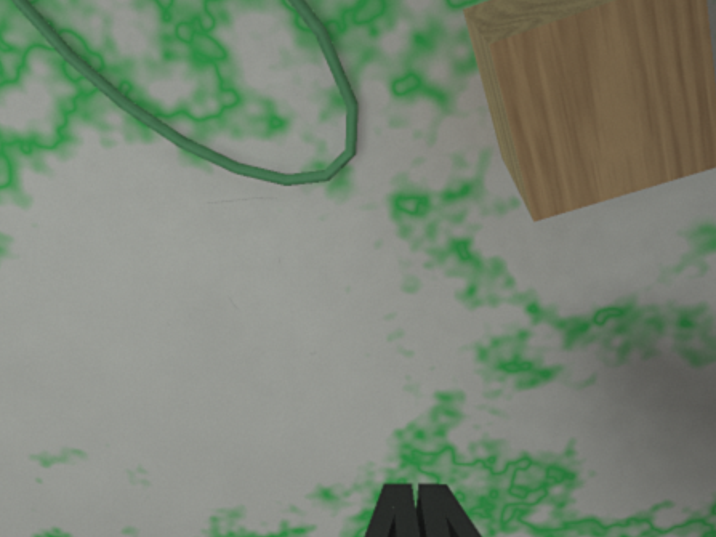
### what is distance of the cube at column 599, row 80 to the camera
The cube at column 599, row 80 sits about 5.3 inches away.

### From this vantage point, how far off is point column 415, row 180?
7.3 inches.

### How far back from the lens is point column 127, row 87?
It's about 6.8 inches away.

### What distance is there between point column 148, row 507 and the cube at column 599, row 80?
Looks like 7.9 inches.

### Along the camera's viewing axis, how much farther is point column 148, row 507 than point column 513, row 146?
My estimate is 4.0 inches.

